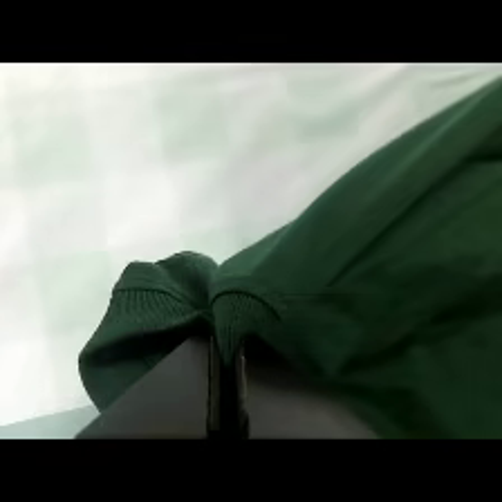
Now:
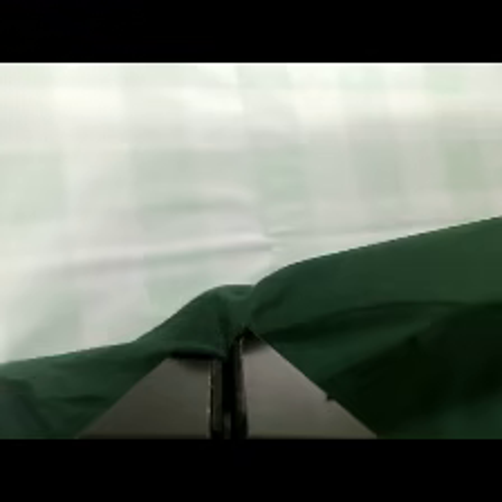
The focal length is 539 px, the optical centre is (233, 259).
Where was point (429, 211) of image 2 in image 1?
out of view
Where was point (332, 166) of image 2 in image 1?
out of view
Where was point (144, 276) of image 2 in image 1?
[284, 78]
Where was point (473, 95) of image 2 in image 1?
out of view
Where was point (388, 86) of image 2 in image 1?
out of view
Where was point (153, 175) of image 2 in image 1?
out of view
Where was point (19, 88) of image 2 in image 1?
out of view
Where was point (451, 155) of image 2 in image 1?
out of view
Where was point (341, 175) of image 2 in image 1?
out of view
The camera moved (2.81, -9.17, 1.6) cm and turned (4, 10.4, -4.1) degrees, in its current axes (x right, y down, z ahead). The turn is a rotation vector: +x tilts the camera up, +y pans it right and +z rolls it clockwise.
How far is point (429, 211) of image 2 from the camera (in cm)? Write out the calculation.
Match in image 1: out of view, so can't triangulate
Estimated depth: about 37.5 cm
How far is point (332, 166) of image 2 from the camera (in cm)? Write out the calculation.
Match in image 1: out of view, so can't triangulate
Estimated depth: about 35.5 cm
